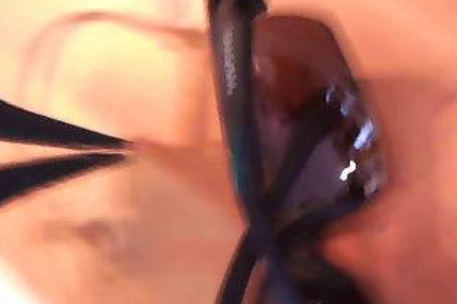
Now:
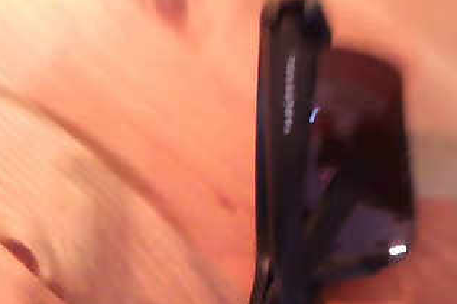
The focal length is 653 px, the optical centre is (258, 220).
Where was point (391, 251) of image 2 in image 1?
[365, 187]
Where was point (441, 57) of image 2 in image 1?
[395, 4]
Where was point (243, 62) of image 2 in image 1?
hidden
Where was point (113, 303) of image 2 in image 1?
[151, 264]
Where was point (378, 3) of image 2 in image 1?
out of view
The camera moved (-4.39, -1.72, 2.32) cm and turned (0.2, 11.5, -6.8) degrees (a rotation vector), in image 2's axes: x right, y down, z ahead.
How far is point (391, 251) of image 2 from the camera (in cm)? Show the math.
Match in image 1: (365, 187)
Lens distortion: small
Corrected for the turn = (365, 187) rotated by (-0.2, -11.5, 6.8) degrees = (236, 195)
Parallax in x = 236 - 391 = -155 px
Pixels from centre = 236 - 258 = -22 px
Depth = (focal length × move right - pixels from centre × move ahead) / parallax = (653 × (-4.39) - (-22) × 2.32) / (-155) = (-2866.67 - (-51.04)) / (-155) = -2815.63 / (-155) = 18.2 cm
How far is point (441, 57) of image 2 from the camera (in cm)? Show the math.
Match in image 1: (395, 4)
Lens distortion: small
Corrected for the turn = (395, 4) rotated by (-0.2, -11.5, 6.8) degrees = (286, 21)
Parallax in x = 286 - 441 = -155 px
Pixels from centre = 286 - 258 = 28 px
Depth = (focal length × move right - pixels from centre × move ahead) / parallax = (653 × (-4.39) - 28 × 2.32) / (-155) = (-2866.67 - 64.96) / (-155) = -2931.63 / (-155) = 18.9 cm
